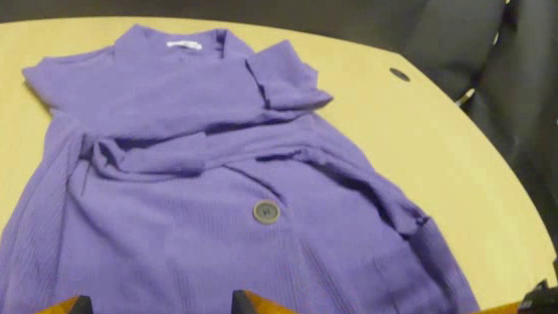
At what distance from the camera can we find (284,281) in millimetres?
226

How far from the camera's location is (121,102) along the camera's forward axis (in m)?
0.283

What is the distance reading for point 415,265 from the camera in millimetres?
288

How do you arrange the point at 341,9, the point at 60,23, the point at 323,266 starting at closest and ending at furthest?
the point at 323,266
the point at 60,23
the point at 341,9

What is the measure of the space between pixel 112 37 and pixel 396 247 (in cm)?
52.2

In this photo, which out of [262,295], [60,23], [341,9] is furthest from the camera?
[341,9]

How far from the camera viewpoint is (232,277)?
0.703ft

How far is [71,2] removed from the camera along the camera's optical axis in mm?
452

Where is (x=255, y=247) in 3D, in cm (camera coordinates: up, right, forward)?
(-7.9, -1.5, 23.9)

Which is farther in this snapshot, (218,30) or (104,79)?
(218,30)

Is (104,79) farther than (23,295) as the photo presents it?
Yes

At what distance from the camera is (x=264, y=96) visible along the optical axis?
39.2 cm

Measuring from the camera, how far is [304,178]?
31.6cm

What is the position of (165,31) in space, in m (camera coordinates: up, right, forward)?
(0.260, -0.188, 0.508)

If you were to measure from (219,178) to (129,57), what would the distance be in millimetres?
249

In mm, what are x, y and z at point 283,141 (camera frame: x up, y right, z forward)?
(18, 5, 325)

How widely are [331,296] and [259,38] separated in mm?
545

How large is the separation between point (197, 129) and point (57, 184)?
0.461 feet

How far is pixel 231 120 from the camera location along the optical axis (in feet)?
1.019

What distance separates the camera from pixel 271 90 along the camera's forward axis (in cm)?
38.8

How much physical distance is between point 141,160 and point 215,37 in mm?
340

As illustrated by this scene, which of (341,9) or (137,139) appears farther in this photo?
(341,9)

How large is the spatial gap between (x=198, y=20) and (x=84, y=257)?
580 mm
